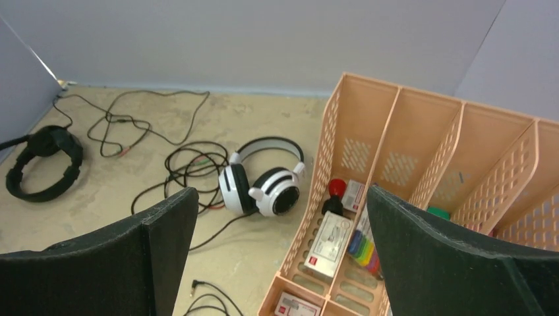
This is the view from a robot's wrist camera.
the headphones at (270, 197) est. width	16.5 centimeters.
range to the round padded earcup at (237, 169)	54.6 centimeters.
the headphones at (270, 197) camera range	51.7 centimeters.
